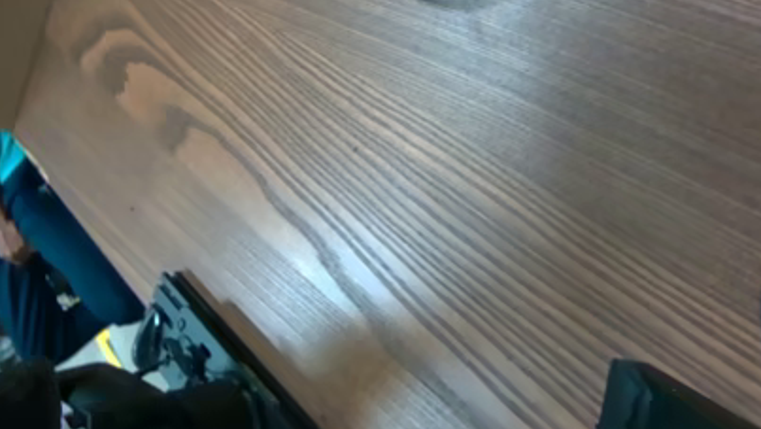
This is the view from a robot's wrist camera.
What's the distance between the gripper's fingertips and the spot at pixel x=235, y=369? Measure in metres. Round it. 0.39
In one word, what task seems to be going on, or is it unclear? Unclear
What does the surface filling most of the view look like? It is a brown wood-grain tabletop with light and dark streaks.
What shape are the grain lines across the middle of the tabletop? They are long, thin, roughly parallel lines running diagonally.
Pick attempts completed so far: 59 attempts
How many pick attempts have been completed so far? 59 attempts
